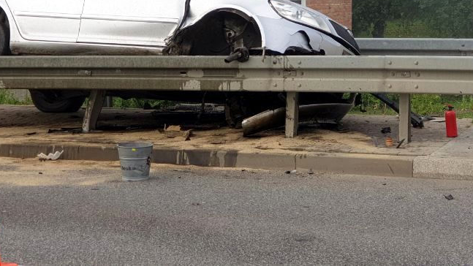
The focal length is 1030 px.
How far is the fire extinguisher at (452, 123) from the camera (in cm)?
913.3
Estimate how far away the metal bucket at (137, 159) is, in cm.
788.3
